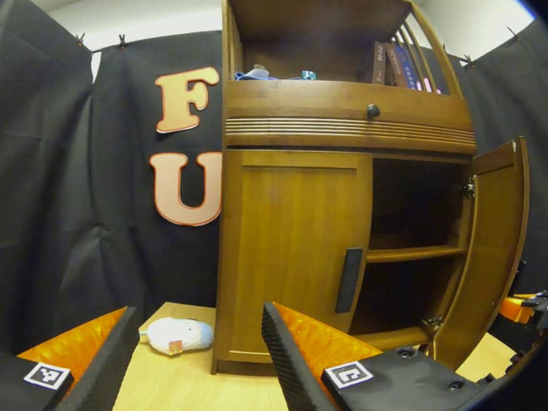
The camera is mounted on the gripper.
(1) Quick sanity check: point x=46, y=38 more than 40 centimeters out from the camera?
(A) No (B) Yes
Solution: B
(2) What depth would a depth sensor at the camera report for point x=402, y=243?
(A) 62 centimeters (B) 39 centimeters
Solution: A
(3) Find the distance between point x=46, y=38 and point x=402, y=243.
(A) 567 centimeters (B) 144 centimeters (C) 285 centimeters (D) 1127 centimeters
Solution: B
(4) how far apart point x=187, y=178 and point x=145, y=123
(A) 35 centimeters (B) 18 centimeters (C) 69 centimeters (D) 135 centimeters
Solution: A
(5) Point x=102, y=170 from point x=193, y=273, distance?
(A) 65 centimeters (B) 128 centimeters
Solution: A
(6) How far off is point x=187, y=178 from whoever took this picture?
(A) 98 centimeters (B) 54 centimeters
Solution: A
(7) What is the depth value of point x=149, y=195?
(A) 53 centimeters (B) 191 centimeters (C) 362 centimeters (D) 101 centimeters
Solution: D
